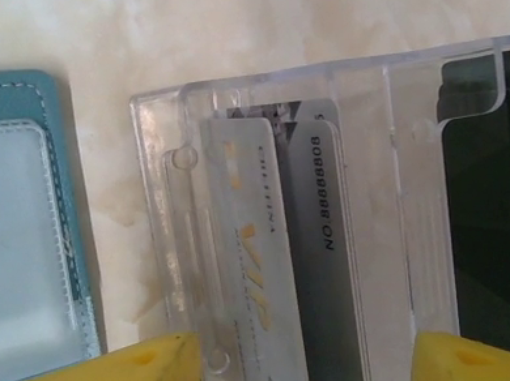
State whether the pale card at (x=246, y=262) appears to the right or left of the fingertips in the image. left
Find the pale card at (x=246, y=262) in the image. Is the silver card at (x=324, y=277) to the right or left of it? right
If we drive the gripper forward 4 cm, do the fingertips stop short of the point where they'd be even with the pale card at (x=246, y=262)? no
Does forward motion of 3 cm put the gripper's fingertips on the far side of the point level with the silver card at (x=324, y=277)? yes
